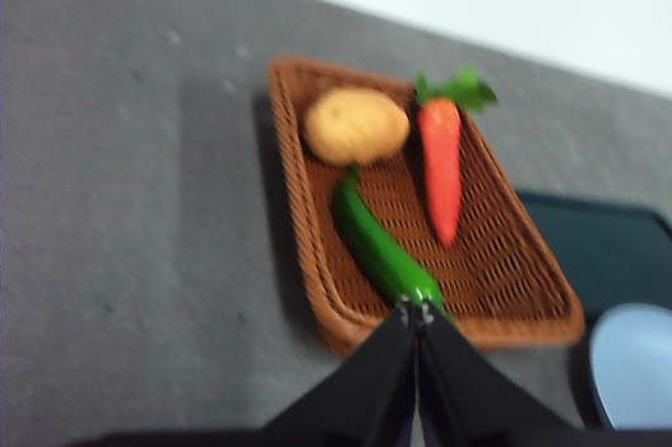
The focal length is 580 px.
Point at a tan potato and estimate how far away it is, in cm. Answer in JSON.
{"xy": [356, 124], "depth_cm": 45.7}
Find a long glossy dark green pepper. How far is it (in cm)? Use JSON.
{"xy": [376, 243], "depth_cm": 39.5}
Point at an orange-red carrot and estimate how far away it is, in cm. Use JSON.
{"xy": [439, 166], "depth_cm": 48.6}
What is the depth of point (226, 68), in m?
0.545
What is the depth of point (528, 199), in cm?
59.4
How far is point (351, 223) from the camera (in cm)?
41.0
